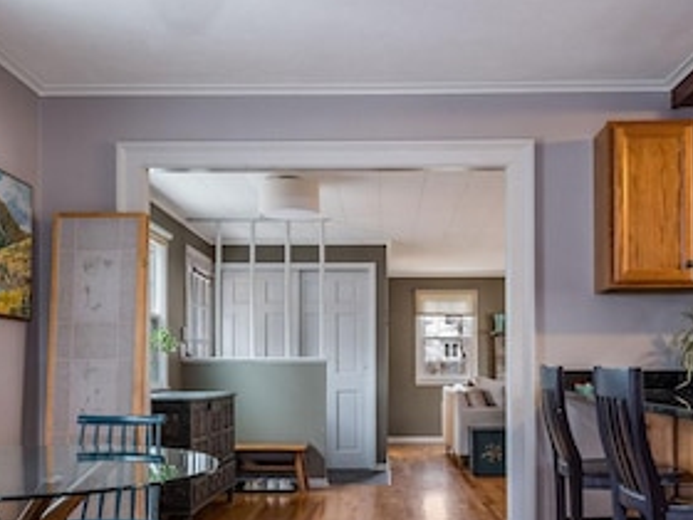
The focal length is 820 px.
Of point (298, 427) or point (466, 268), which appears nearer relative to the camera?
point (298, 427)

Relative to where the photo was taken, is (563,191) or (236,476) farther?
(236,476)

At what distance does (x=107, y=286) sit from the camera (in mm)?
4015

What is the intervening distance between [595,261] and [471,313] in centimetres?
747

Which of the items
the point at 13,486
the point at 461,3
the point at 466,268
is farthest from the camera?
the point at 466,268

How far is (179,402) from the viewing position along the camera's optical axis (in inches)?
201

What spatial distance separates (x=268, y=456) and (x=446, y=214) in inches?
103

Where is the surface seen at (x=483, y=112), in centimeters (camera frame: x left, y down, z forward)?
(-69, -72, 423)

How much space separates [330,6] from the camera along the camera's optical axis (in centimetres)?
335

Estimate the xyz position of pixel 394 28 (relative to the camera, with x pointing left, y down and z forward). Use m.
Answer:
(-0.20, -0.94, 3.56)

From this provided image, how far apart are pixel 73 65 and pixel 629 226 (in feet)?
8.82

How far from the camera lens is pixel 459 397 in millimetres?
8999

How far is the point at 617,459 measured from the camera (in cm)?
264

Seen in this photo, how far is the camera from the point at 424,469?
27.0 ft

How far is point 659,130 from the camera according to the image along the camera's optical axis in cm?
382

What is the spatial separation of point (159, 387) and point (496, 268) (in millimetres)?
6032

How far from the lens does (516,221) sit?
13.6 ft

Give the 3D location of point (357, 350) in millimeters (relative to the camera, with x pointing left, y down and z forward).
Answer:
(-123, 985, 8727)

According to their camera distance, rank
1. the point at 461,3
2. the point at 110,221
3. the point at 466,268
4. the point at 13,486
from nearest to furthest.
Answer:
the point at 13,486 → the point at 461,3 → the point at 110,221 → the point at 466,268

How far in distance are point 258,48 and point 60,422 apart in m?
1.95

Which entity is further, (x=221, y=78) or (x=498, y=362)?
(x=498, y=362)

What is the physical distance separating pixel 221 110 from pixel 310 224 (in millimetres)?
3807

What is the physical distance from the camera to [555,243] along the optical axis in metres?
4.13
